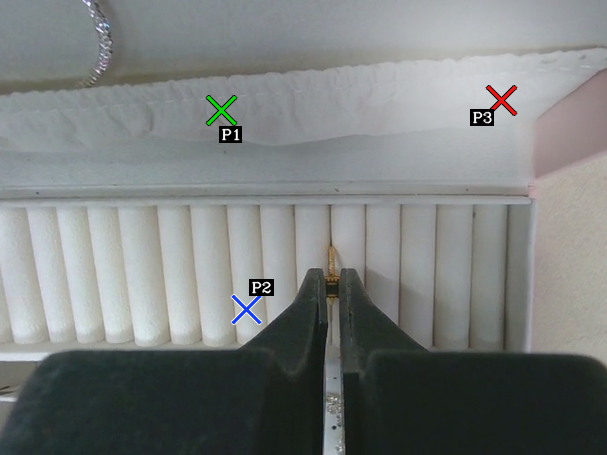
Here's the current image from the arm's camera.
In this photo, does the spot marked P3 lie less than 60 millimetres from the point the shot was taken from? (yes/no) no
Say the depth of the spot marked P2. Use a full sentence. The camera sees the spot marked P2 at a depth of 165 millimetres.
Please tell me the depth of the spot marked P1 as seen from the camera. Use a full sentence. The spot marked P1 sits 101 millimetres from the camera.
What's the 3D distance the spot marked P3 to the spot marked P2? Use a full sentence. distance from the spot marked P3 to the spot marked P2 is roughly 117 millimetres
